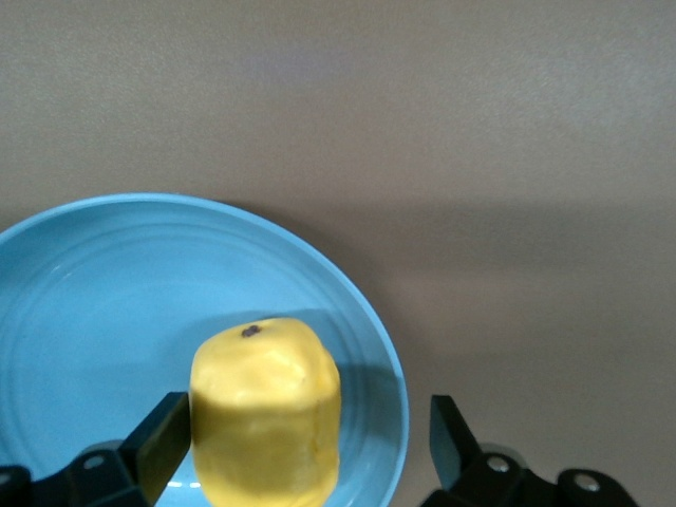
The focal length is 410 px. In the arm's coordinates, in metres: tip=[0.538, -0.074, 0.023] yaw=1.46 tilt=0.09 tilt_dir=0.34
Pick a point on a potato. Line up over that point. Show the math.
Potato: pixel (267, 421)
Spot straight below the gripper: (313, 403)
Offset right in the image ≈ -0.016 m
Offset up in the image ≈ 0.007 m (measured parallel to the ground, though from here the point appears below the landing spot)
Image right, in the arm's axes = (cos(yaw), sin(yaw)) = (cos(1.46), sin(1.46)) = (0.111, 0.994)
Image up, in the arm's axes = (-sin(yaw), cos(yaw)) = (-0.994, 0.111)
Move = offset right * image right + offset up * image up = -0.016 * (0.111, 0.994) + 0.007 * (-0.994, 0.111) = (-0.009, -0.015) m
Target = tip + move = (0.538, -0.074) + (-0.009, -0.015) = (0.529, -0.089) m
Length of the move = sqrt((-0.009)^2 + (-0.015)^2) = 0.017 m
Lined up already (within 0.02 m)? 0.017 < 0.02, so yes
